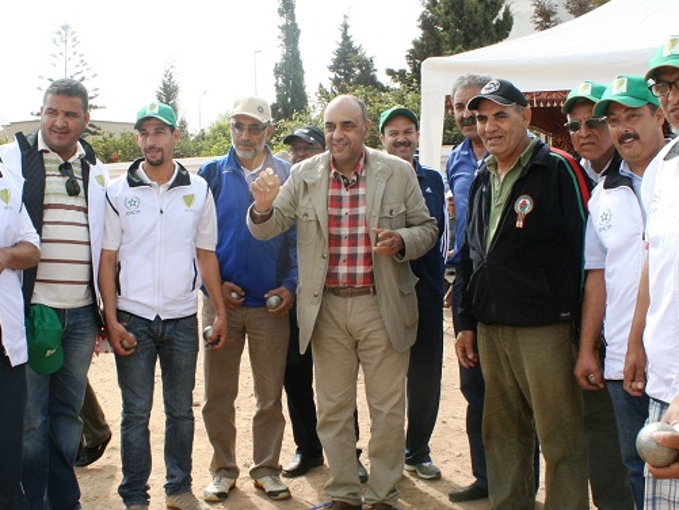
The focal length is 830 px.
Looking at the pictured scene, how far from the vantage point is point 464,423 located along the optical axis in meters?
6.35

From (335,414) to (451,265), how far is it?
5.13ft

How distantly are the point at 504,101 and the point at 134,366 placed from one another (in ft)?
8.01

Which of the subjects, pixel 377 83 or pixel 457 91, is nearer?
pixel 457 91

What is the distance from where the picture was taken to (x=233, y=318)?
510cm

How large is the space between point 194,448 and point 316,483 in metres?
1.08

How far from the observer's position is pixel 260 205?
4451mm

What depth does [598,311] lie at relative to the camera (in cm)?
389

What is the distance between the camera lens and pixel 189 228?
4680 mm

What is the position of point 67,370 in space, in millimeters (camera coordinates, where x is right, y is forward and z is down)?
(-1451, 4370, 617)

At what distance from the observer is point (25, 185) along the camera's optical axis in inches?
167

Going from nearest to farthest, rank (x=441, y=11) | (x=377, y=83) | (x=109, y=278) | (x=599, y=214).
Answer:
(x=599, y=214), (x=109, y=278), (x=441, y=11), (x=377, y=83)

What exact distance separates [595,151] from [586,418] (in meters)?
1.41

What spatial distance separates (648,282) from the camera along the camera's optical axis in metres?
3.21

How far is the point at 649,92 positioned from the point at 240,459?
3.61 m

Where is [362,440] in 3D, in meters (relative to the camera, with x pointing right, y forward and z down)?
(0.17, 5.93, 1.34)

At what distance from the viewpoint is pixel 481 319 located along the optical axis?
165 inches

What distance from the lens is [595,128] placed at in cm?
426

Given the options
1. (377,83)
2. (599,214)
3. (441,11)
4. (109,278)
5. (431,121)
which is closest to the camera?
(599,214)

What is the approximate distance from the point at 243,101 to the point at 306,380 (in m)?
1.91

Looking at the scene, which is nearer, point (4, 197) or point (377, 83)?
point (4, 197)

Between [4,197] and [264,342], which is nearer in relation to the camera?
[4,197]

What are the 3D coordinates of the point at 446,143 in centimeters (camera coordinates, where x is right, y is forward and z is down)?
(326, 2524, -339)
